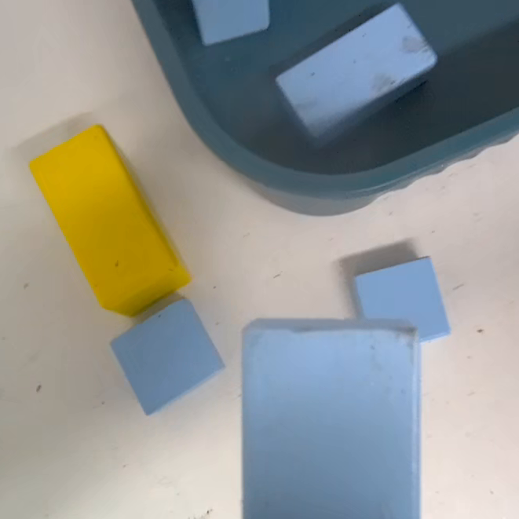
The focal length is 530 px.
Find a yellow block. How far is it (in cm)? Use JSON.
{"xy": [126, 256], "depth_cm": 18.0}
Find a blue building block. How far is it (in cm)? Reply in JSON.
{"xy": [330, 374], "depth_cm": 8.2}
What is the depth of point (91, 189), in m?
0.18
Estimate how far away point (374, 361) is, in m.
0.08
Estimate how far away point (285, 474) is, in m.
0.08
